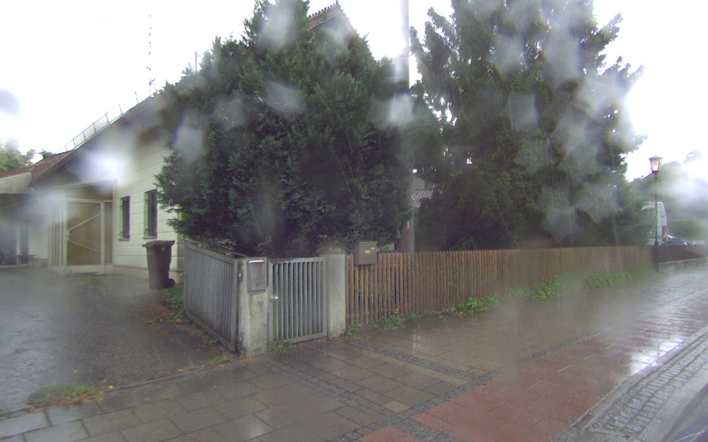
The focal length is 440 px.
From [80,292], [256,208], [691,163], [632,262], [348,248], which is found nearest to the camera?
[256,208]

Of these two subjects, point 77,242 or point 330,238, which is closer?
point 330,238

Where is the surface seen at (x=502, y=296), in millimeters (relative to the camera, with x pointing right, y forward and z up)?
(2927, 8842, -1442)

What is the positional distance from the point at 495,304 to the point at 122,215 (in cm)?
977

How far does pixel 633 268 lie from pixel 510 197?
633cm

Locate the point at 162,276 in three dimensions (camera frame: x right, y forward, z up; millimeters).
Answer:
(-3758, 8339, -1051)

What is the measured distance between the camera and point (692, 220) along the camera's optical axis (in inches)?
1177

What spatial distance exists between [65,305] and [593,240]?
1468 centimetres

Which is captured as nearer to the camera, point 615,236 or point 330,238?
point 330,238

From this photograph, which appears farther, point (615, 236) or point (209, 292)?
point (615, 236)

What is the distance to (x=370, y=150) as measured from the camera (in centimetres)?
611

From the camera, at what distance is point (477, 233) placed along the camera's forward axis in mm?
16148

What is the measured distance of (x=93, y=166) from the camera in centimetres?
1384

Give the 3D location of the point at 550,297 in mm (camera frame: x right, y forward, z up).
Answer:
(4380, 10042, -1659)

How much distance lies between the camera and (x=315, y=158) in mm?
5638

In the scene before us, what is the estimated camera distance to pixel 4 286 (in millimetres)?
9421

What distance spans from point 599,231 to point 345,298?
44.7 feet

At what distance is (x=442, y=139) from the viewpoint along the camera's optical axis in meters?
11.0

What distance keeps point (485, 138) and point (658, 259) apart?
363 inches

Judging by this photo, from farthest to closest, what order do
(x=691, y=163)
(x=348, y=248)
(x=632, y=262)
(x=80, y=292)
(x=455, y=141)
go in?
(x=691, y=163) → (x=632, y=262) → (x=455, y=141) → (x=80, y=292) → (x=348, y=248)

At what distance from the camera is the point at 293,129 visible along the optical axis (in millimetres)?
5457

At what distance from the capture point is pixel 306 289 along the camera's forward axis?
6214 millimetres

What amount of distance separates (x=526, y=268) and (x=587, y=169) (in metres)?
3.18
